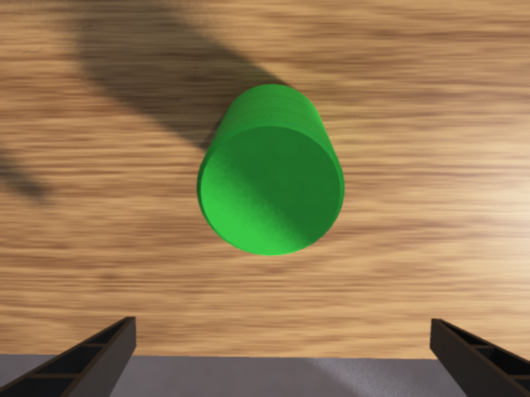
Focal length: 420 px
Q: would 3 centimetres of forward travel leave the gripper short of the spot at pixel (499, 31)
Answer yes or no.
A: no
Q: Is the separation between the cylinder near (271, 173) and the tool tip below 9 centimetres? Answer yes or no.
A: yes
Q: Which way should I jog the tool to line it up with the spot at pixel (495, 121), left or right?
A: right
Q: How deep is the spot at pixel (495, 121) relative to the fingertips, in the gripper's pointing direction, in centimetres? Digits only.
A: 2.3
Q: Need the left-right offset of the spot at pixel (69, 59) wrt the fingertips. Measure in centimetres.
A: left 7.5
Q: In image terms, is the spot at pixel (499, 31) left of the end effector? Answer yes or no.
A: no
